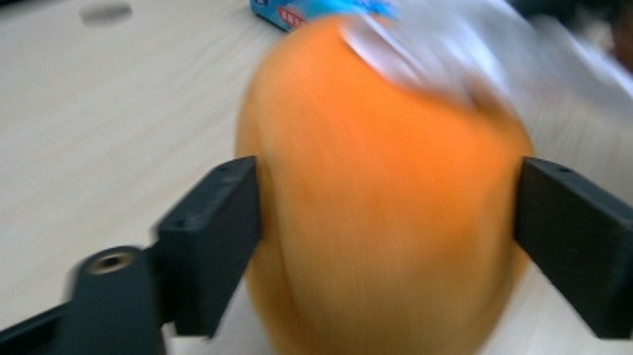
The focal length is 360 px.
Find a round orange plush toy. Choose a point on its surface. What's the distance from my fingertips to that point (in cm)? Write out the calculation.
Where the fingertips would meet: pixel (385, 178), depth ≈ 11.4 cm
Round orange plush toy: pixel (387, 262), depth ≈ 8.5 cm
Ahead = object depth − fingertip depth = 8.5 − 11.4 = -2.9 cm
Right of the fingertips ≈ -0.2 cm
Down from the fingertips ≈ 1.8 cm
Total distance = √(ahead² + right² + down²) = √((-2.9)² + (-0.2)² + 1.8²) = 3.4 cm
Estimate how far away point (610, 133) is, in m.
0.26
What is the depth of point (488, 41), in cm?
10.6
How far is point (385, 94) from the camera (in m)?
0.11
